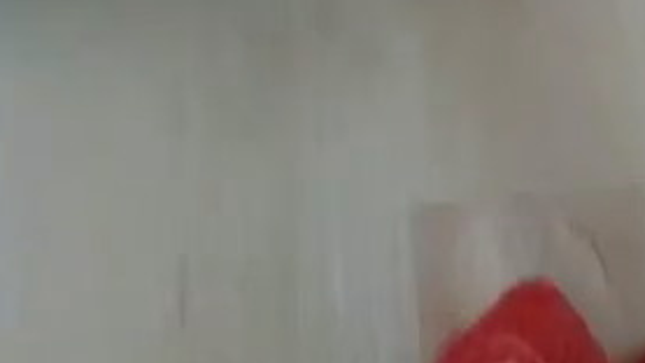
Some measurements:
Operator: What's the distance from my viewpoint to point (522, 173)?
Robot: 5.4 in
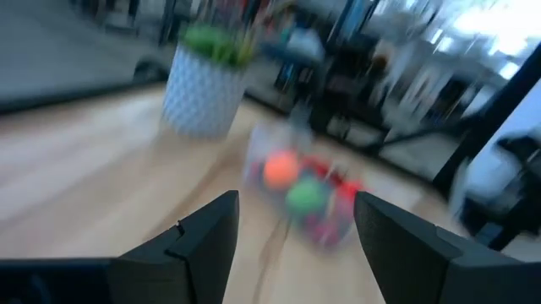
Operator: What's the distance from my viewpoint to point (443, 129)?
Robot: 25.6 in
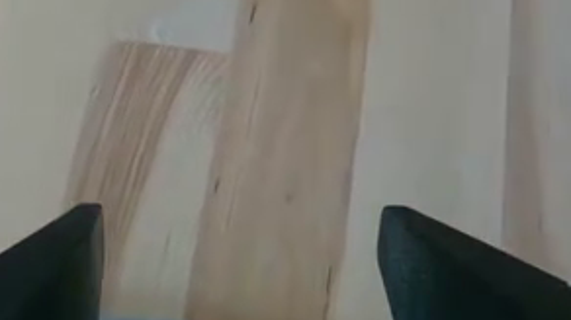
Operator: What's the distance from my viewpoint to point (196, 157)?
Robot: 7.8 in
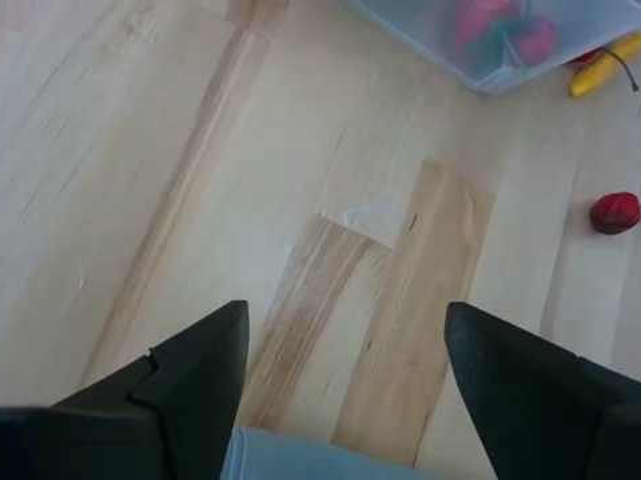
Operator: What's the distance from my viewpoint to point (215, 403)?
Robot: 3.1 in
